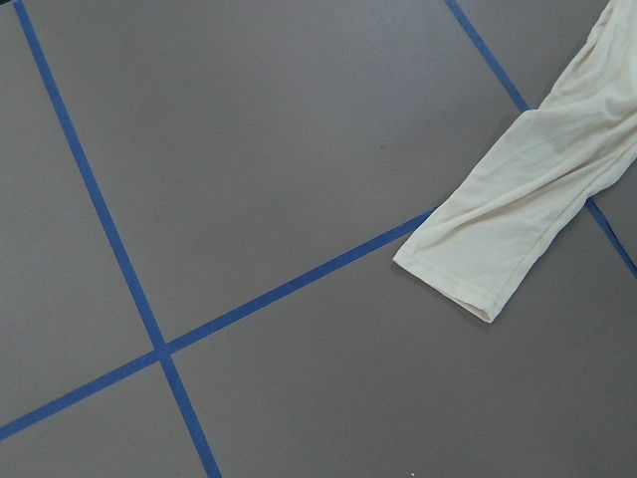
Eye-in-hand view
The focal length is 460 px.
<question>What depth would a depth sensor at the camera report for the spot at pixel (269, 114)? A rough figure will do. Answer in a sentence.</question>
<answer>The distance from the camera to the spot at pixel (269, 114) is 0.45 m.</answer>
<question>i need the depth for the spot at pixel (356, 367)
A rough figure will do. Tell me briefly.</question>
<answer>The spot at pixel (356, 367) sits 0.39 m from the camera.</answer>
<question>what depth is the spot at pixel (327, 70) at
A rough figure will do. Answer in a sentence.</question>
<answer>The spot at pixel (327, 70) has a depth from the camera of 0.46 m.</answer>
<question>What is the distance between the camera and the spot at pixel (29, 37)? A rough figure will do. Answer in a sentence.</question>
<answer>The spot at pixel (29, 37) appears at a camera distance of 0.47 m.</answer>
<question>Which is farther out, the spot at pixel (55, 169) or the spot at pixel (375, 444)? Answer in a sentence.</question>
<answer>Comparing the spot at pixel (375, 444) and the spot at pixel (55, 169), the more distant object is the spot at pixel (55, 169).</answer>
